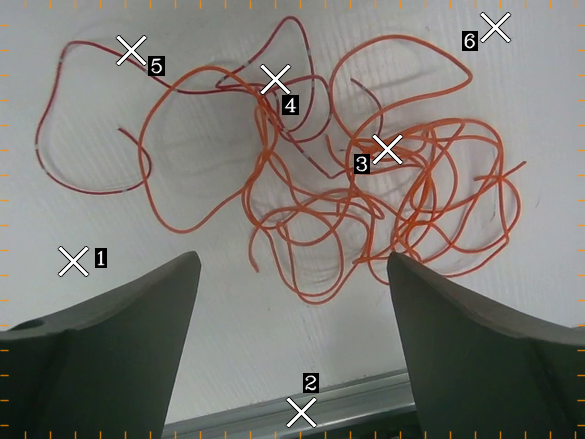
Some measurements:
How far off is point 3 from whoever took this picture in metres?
0.207m
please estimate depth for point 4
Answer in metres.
0.192m
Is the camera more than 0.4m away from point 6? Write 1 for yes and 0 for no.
0
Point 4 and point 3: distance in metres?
0.075m
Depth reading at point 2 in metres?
0.300m
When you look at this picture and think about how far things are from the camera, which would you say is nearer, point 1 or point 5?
point 5
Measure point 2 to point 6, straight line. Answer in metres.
0.301m
